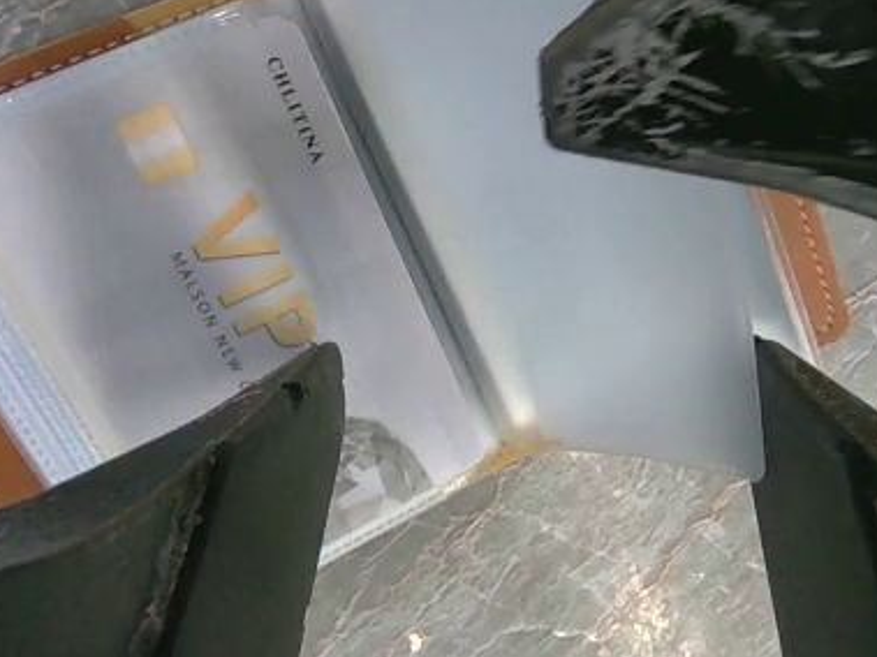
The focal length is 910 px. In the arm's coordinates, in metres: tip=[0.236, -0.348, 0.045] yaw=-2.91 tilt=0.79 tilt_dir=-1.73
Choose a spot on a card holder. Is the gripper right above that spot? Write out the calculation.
Card holder: pixel (531, 262)
Where the gripper would land: (503, 345)
Error right in the image ≈ 0.005 m
Error up in the image ≈ 0.015 m
Image right, in the arm's axes = (cos(yaw), sin(yaw)) = (cos(-2.91), sin(-2.91)) = (-0.973, -0.230)
Image up, in the arm's axes = (-sin(yaw), cos(yaw)) = (0.230, -0.973)
Move = error right × image right + error up × image up = 0.005 × (-0.973, -0.230) + 0.015 × (0.230, -0.973) = (-0.001, -0.016) m
Target = tip + move = (0.236, -0.348) + (-0.001, -0.016) = (0.235, -0.364) m
Distance to move = √((-0.001)² + (-0.016)²) = 0.016 m
Lined up (within 0.02 m)? 0.016 < 0.02, so yes
